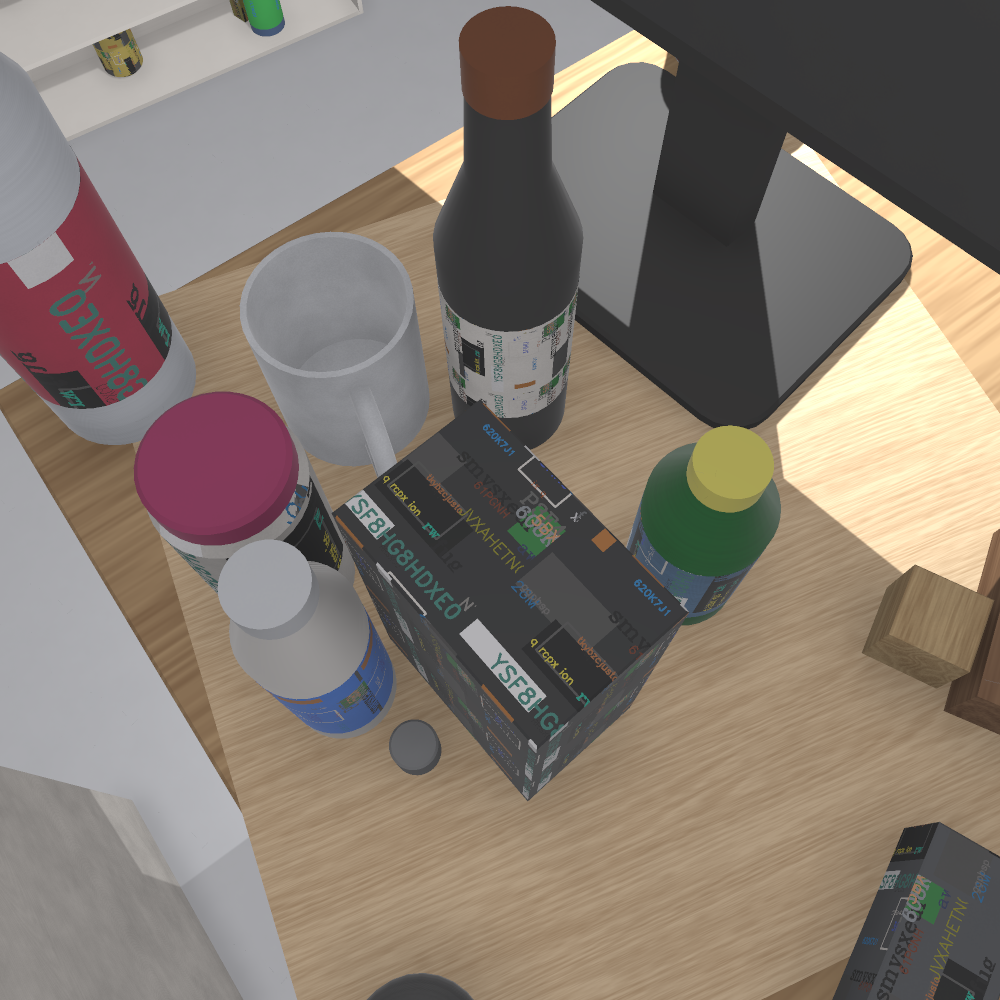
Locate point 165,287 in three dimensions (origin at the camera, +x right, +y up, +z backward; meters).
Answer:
(-0.534, 0.339, -1.509)

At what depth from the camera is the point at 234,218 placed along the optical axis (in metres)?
1.561

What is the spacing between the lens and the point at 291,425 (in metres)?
0.474

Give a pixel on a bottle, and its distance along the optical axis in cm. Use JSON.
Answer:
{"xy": [508, 232], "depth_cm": 34.4}

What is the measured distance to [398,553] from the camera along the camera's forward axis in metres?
0.300

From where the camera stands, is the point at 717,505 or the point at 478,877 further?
the point at 478,877

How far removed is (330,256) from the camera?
44.9cm

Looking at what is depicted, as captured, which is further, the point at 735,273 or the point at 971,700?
the point at 735,273

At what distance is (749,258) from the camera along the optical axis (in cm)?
52.7

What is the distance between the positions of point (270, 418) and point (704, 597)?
20.0 cm

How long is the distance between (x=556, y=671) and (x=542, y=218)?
16.5cm

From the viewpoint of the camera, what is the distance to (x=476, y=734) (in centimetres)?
41.2

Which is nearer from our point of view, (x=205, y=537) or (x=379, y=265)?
(x=205, y=537)

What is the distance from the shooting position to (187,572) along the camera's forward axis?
1.539ft

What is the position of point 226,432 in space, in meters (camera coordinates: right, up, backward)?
(-0.099, 0.024, -0.343)

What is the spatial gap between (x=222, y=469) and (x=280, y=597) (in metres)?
0.063

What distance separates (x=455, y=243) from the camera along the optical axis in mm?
358

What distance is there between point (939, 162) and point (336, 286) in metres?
0.275

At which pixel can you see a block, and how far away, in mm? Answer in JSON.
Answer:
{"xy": [928, 627], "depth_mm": 417}
